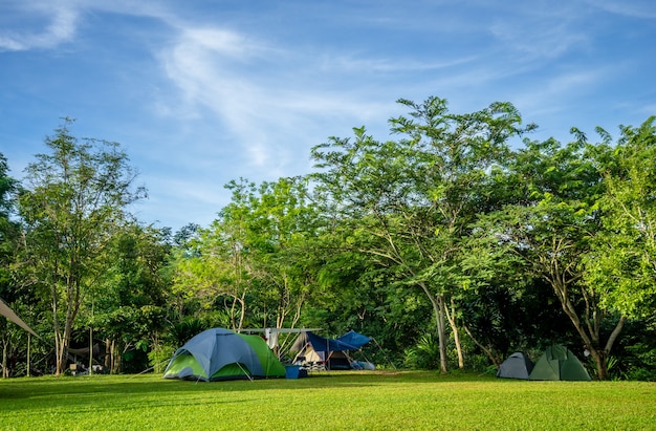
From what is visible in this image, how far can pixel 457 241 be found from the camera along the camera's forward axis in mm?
19453

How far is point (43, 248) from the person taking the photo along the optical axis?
2306 centimetres

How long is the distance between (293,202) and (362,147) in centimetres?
912

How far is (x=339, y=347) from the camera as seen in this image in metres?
26.3

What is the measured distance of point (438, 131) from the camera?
19.0 metres

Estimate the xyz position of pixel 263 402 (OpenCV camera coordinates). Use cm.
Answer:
(-127, 367, 1115)

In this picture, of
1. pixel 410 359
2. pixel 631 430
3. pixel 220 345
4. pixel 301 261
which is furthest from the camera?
pixel 410 359

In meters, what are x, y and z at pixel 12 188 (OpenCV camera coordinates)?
(-14.61, -1.26, 26.20)

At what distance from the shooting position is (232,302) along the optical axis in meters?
33.4

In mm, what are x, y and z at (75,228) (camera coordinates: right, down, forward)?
(-10258, 512, 23062)

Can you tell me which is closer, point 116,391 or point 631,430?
point 631,430

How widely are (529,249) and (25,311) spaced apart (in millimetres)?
24043

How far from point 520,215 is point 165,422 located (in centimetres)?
1281

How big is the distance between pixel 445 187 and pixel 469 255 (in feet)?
7.61

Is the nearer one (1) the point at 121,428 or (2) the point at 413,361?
(1) the point at 121,428

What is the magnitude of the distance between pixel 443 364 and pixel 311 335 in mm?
8113

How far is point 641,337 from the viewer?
792 inches

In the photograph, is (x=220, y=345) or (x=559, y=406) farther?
(x=220, y=345)

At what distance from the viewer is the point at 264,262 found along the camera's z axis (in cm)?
2555

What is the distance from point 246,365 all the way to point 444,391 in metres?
7.53

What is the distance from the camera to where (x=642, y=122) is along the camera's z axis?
1773 cm

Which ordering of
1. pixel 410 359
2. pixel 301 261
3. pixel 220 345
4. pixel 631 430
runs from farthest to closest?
pixel 410 359, pixel 301 261, pixel 220 345, pixel 631 430

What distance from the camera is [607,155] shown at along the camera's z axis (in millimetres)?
17750
